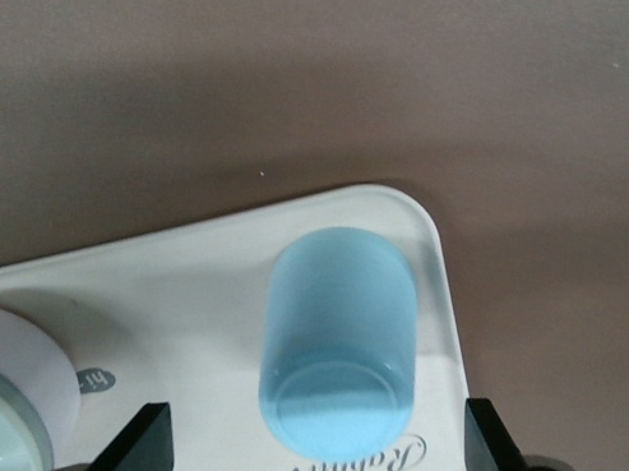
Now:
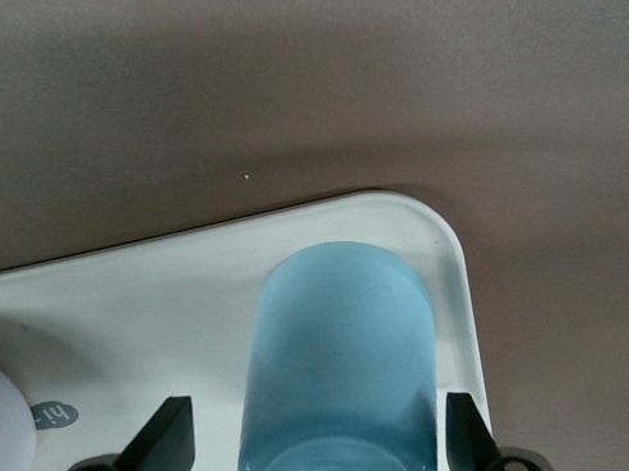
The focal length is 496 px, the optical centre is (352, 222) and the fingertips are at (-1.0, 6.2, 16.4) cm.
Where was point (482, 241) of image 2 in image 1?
[455, 227]
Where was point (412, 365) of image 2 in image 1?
[397, 319]
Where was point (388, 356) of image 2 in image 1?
[377, 312]
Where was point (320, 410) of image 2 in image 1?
[322, 344]
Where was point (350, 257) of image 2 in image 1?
[346, 239]
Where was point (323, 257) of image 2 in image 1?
[324, 239]
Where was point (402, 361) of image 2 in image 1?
[389, 316]
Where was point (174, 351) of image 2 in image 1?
[198, 323]
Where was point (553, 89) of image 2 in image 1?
[507, 102]
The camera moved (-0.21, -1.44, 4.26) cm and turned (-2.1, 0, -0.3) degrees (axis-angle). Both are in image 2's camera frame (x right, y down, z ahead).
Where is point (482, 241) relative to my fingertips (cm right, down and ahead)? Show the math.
Match in image 1: (455, 227)
Lens distortion: small
With the camera's turn undone = (455, 227) rotated by (2.1, 0, 0.3) degrees = (455, 209)
Disparity in y = 209 - 241 = -32 px
Pixels from centre = 209 - 222 = -13 px
Depth = (focal length * move down - pixels from centre * move ahead) / disparity = (496 * (-1.44) - (-13) * 4.26) / (-32) = (-714.24 - (-55.38)) / (-32) = -658.86 / (-32) = 20.6 cm
Right of the camera = (x - centre x) * depth / focal length = (482 - 352) * 20.6 / 496 = 5.4 cm
Down from the camera = (y - centre y) * depth / focal length = (241 - 222) * 20.6 / 496 = 0.8 cm
From the fingertips = (right, down, depth) - fingertips = (5.4, 0.8, 20.6) - (-1.0, 6.2, 16.4) = (6.4, -5.4, 4.2) cm
If I closed now, would that point be between the fingertips? no
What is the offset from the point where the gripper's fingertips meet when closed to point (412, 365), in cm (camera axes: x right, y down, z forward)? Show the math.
Match in image 1: (397, 319)
Lens distortion: small
With the camera's turn undone = (397, 319) rotated by (2.1, 0, 0.3) degrees = (396, 300)
Disparity in y = 300 - 365 = -65 px
Pixels from centre = 300 - 222 = 78 px
Depth = (focal length * move down - pixels from centre * move ahead) / disparity = (496 * (-1.44) - 78 * 4.26) / (-65) = (-714.24 - 332.28) / (-65) = -1046.52 / (-65) = 16.1 cm
Right of the camera = (x - centre x) * depth / focal length = (412 - 352) * 16.1 / 496 = 1.9 cm
Down from the camera = (y - centre y) * depth / focal length = (365 - 222) * 16.1 / 496 = 4.6 cm
From the fingertips = (right, down, depth) - fingertips = (1.9, 4.6, 16.1) - (-1.0, 6.2, 16.4) = (2.9, -1.6, -0.3) cm
If I closed now, would that point be between the fingertips? maybe
